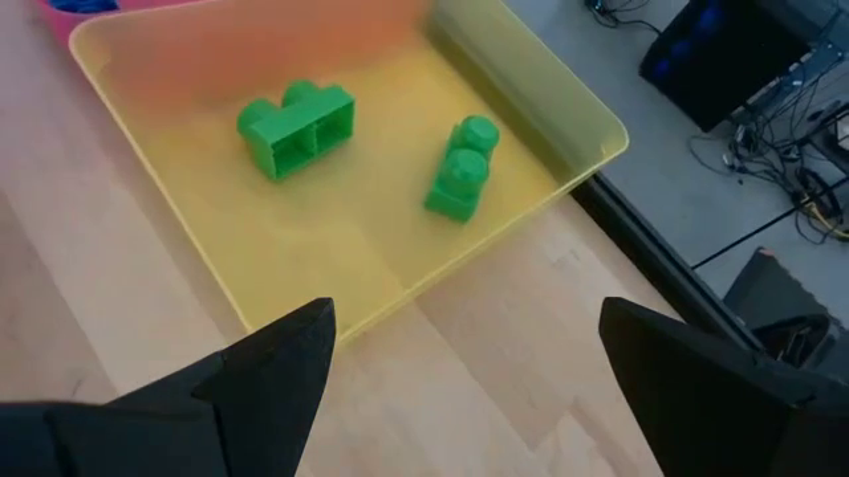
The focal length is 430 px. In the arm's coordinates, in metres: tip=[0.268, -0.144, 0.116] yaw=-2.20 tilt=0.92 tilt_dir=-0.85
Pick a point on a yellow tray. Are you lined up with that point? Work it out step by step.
Yellow tray: at (325, 233)
Where the gripper would land, going straight down: (377, 400)
Offset right in the image ≈ -0.037 m
Offset up in the image ≈ 0.090 m
Image right, in the arm's axes = (cos(yaw), sin(yaw)) = (cos(-2.20), sin(-2.20)) = (-0.589, -0.808)
Image up, in the arm's axes = (-sin(yaw), cos(yaw)) = (0.808, -0.589)
Move = offset right × image right + offset up × image up = -0.037 × (-0.589, -0.808) + 0.090 × (0.808, -0.589) = (0.095, -0.023) m
Target = tip + move = (0.268, -0.144) + (0.095, -0.023) = (0.363, -0.167) m
Distance to move = √(0.095² + (-0.023)²) = 0.098 m
Lined up (within 0.02 m)? 0.098 ≥ 0.02, so no
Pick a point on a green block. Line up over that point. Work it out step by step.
Green block: at (289, 133)
Where the gripper would land, going straight down: (377, 400)
Offset right in the image ≈ -0.063 m
Offset up in the image ≈ 0.130 m
Image right, in the arm's axes = (cos(yaw), sin(yaw)) = (cos(-2.20), sin(-2.20)) = (-0.589, -0.808)
Image up, in the arm's axes = (-sin(yaw), cos(yaw)) = (0.808, -0.589)
Move = offset right × image right + offset up × image up = -0.063 × (-0.589, -0.808) + 0.130 × (0.808, -0.589) = (0.142, -0.026) m
Target = tip + move = (0.268, -0.144) + (0.142, -0.026) = (0.410, -0.170) m
Distance to move = √(0.142² + (-0.026)²) = 0.144 m
Lined up before the move (within 0.02 m)? 0.144 ≥ 0.02, so no
